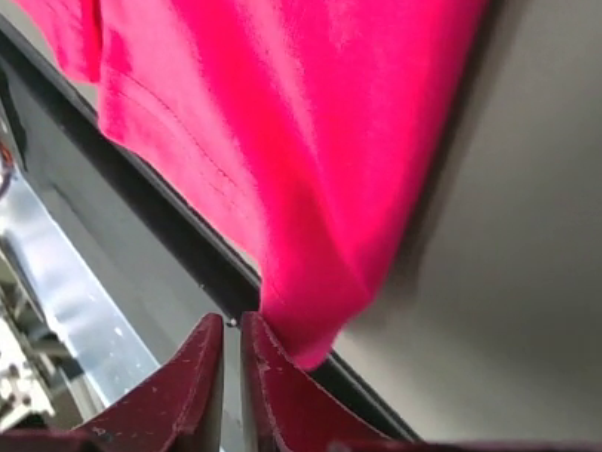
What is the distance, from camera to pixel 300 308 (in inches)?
5.17

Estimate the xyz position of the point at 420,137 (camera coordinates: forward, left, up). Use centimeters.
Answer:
(9.5, -1.9, 1.4)

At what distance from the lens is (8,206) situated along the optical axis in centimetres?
59.0

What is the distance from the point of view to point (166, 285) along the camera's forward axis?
25.7 centimetres

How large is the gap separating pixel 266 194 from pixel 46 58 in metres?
0.199

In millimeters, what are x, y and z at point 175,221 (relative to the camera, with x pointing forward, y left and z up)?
(239, 52, 2)

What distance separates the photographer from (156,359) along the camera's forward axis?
0.335m

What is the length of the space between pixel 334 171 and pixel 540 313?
0.142 ft

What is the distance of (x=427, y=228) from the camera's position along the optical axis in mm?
110

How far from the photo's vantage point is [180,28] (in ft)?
0.412

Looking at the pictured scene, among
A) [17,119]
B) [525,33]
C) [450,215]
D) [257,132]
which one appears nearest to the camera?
[525,33]

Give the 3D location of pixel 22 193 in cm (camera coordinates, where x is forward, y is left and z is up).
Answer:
(46.6, 23.2, 2.7)

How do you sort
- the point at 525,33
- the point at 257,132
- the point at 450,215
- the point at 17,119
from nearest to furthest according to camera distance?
the point at 525,33, the point at 450,215, the point at 257,132, the point at 17,119

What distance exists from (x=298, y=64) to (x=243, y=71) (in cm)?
1.8

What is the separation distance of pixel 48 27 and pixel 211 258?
10.3 cm

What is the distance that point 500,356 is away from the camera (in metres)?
0.111

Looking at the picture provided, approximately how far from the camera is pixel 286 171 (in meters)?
0.124

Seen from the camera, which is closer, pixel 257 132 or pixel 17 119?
pixel 257 132

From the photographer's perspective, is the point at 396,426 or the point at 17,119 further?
the point at 17,119

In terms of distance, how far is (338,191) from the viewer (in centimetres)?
11.4

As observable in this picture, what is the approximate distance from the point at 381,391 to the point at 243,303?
7.5 cm

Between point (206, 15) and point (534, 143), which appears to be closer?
point (534, 143)
